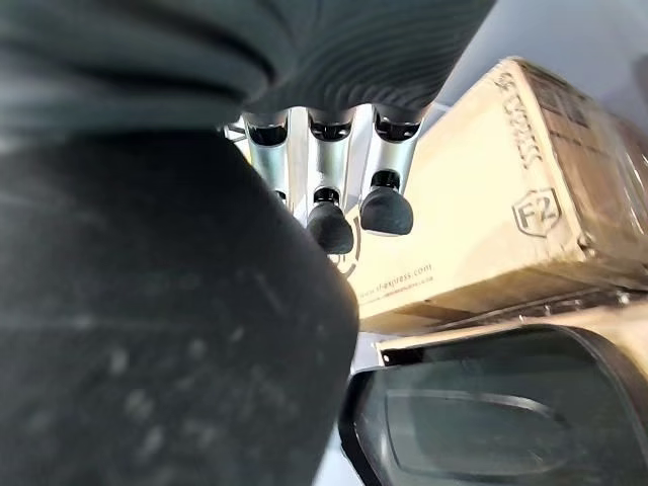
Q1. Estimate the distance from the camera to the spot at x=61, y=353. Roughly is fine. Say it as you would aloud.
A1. four centimetres

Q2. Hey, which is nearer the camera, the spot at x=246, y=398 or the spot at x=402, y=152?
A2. the spot at x=246, y=398

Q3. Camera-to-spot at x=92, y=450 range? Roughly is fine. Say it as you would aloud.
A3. four centimetres

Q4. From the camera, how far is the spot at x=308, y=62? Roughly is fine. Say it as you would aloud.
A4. six centimetres

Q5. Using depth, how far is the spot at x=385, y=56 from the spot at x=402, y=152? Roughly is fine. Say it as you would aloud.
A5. seven centimetres

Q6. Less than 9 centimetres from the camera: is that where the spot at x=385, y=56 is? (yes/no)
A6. yes

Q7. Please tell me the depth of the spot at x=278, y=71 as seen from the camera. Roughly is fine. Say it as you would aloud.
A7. six centimetres

